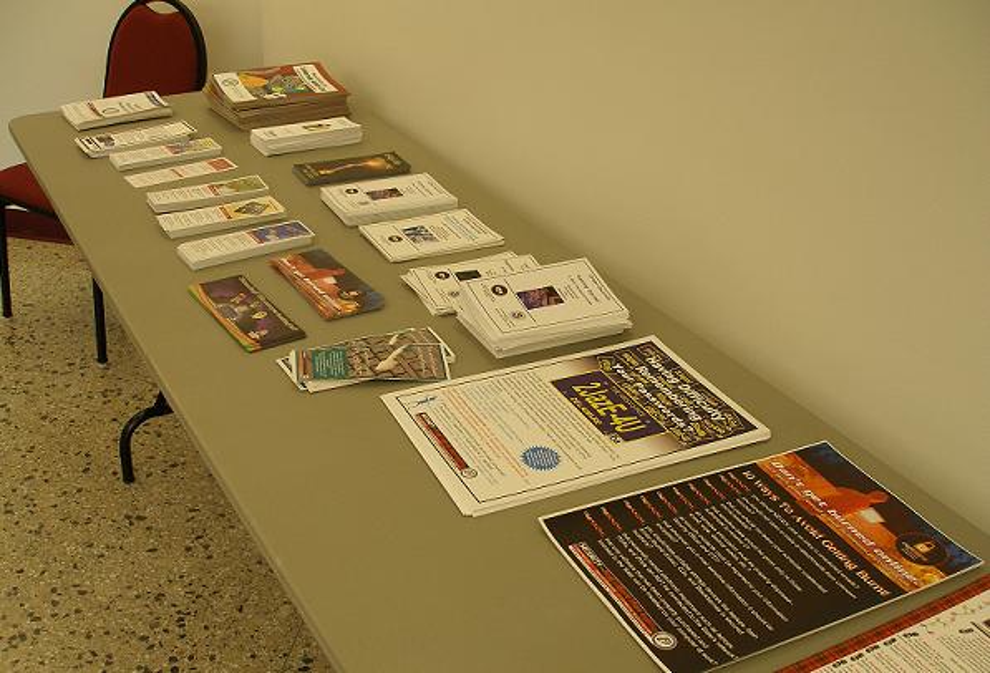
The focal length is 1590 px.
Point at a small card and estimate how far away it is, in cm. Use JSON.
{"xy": [246, 314], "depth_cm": 214.4}
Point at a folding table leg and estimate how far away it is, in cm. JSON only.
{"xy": [133, 428], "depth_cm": 276.3}
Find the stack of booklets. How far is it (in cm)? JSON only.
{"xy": [541, 309], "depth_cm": 214.9}
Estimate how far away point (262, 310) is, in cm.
215.7
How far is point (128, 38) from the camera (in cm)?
332.5
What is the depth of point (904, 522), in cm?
186.1
